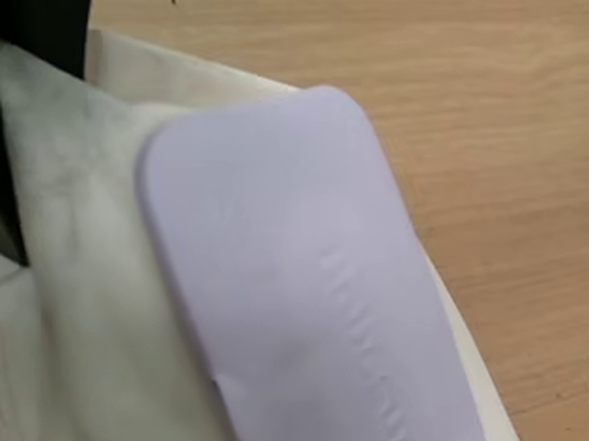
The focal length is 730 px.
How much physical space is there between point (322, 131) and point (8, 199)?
6.1 centimetres

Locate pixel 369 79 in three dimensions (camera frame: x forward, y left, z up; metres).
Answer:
(0.283, -0.029, 0.054)

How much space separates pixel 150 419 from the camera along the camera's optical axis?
0.396ft

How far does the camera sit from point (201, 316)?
11.9 cm

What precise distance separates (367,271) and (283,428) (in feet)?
0.116

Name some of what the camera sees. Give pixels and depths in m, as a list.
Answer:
- flat lilac plastic lid (324,398): 0.128 m

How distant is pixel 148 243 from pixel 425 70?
0.200 metres

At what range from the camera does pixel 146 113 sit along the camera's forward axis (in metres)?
0.129

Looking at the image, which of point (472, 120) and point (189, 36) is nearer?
point (189, 36)

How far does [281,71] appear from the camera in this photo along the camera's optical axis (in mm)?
271

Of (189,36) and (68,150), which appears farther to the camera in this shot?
(189,36)

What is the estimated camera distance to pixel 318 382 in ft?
0.420

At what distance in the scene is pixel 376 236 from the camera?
14.5 cm

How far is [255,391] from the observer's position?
0.121m

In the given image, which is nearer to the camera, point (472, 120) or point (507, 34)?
point (472, 120)

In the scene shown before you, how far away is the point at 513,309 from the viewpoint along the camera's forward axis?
0.272 meters

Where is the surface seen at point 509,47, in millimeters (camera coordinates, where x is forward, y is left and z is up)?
(313, -93, 75)

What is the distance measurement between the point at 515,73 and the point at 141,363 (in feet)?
0.789
